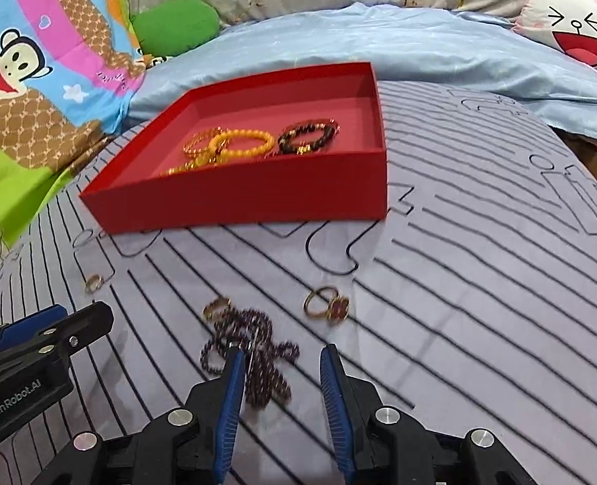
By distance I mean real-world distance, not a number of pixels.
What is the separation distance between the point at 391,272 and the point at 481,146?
0.175 m

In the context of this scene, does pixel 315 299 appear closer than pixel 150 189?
Yes

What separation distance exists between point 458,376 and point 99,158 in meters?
0.541

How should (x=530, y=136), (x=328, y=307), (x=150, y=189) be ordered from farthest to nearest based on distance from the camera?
(x=530, y=136), (x=150, y=189), (x=328, y=307)

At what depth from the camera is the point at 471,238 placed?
0.175 meters

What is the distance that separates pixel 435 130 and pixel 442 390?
245 millimetres

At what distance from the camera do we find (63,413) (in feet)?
0.442

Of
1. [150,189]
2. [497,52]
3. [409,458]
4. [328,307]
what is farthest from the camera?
[497,52]

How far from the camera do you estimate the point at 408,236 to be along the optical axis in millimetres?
187

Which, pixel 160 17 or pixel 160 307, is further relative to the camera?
pixel 160 17

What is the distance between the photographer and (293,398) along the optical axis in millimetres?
130

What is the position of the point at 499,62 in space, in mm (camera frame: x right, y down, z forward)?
(345, -320, 402)

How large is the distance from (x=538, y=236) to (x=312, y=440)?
18.2 cm

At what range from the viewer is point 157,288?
19.6 centimetres

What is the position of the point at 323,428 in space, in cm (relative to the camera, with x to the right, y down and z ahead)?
(1.2, 7.7, 11.7)

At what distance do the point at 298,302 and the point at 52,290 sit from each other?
22.5 cm

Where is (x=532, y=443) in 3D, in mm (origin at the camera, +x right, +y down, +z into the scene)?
(103, 81, 88)

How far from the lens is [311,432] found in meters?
0.117

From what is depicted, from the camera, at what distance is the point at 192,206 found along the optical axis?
21.4 centimetres

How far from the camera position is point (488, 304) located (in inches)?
5.60

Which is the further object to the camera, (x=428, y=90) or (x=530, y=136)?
(x=428, y=90)

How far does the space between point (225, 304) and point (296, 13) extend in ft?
4.074

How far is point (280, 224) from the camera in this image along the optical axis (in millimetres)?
215
